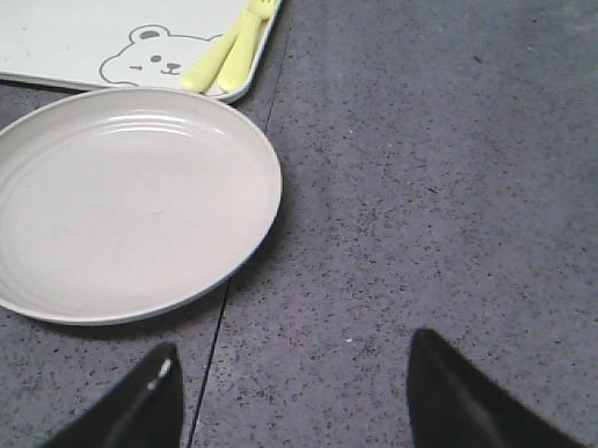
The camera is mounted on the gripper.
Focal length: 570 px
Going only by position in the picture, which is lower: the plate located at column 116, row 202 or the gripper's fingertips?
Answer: the gripper's fingertips
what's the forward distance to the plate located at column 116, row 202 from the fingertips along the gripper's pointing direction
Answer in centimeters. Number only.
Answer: 26.1
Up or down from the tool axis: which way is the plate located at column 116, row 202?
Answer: down
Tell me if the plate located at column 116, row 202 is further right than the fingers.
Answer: nope
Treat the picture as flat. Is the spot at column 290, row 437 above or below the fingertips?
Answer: below
